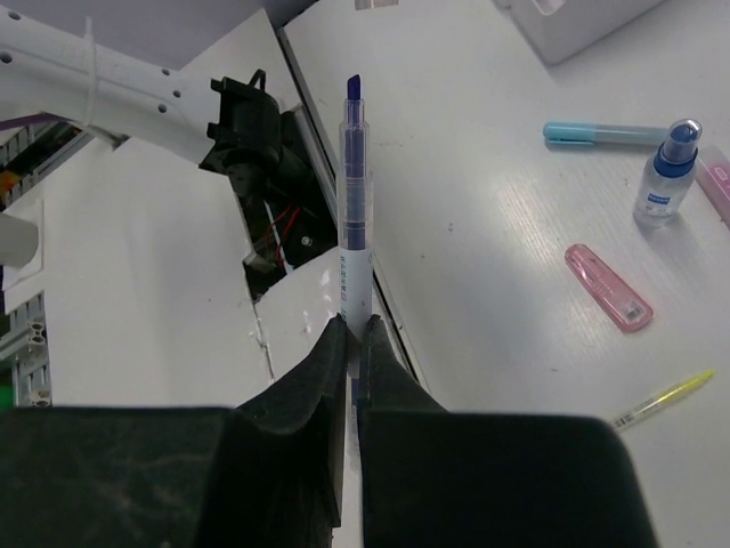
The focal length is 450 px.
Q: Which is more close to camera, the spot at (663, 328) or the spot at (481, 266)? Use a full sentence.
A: In this photo, of the spot at (663, 328) and the spot at (481, 266), the one closer to the camera is the spot at (663, 328).
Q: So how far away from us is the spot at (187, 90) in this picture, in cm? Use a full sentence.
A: In camera coordinates, the spot at (187, 90) has a depth of 37.7 cm.
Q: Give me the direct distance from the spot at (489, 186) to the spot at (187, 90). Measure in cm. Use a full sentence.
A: The estimated distance from the spot at (187, 90) to the spot at (489, 186) is 28.8 cm.
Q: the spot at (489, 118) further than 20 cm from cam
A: Yep
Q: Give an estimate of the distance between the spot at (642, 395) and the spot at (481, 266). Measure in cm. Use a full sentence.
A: The vector from the spot at (642, 395) to the spot at (481, 266) has a length of 16.8 cm.
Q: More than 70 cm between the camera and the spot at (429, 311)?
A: Nope
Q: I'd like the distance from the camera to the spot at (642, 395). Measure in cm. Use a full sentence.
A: From the viewpoint of this photo, the spot at (642, 395) is 34.8 cm away.
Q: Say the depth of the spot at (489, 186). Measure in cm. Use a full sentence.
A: The spot at (489, 186) sits 44.1 cm from the camera.
